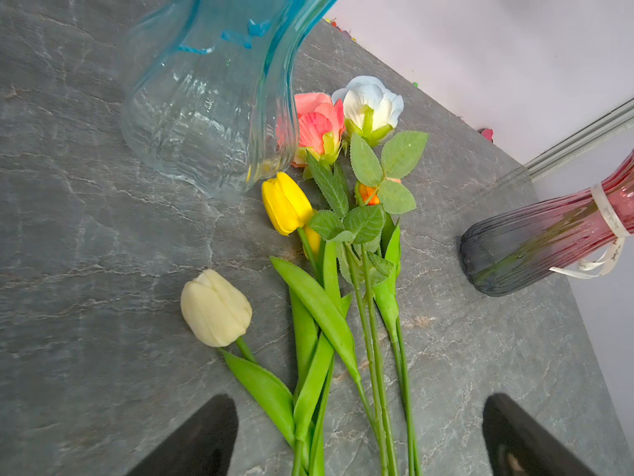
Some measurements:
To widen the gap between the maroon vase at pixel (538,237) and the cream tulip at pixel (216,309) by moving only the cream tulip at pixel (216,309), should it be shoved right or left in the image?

Left.

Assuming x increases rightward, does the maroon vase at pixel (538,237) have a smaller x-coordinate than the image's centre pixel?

No.

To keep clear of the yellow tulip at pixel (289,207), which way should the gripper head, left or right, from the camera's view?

Right.

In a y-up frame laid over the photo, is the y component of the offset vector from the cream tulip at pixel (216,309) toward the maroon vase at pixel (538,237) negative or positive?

Positive.

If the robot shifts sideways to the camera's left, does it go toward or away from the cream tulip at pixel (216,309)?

Toward.

